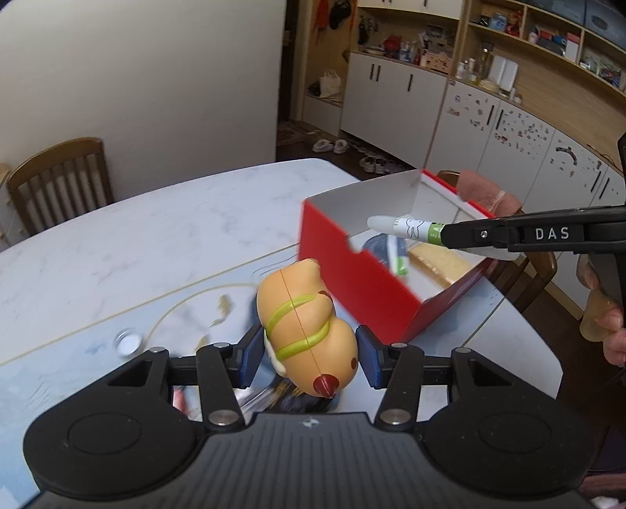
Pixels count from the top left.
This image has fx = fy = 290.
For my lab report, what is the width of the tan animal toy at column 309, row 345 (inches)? 1.6 in.
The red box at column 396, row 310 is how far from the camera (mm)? 307 mm.
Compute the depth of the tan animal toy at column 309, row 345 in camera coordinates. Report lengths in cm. 13.2 cm.
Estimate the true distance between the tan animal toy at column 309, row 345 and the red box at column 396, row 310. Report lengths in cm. 19.9 cm.
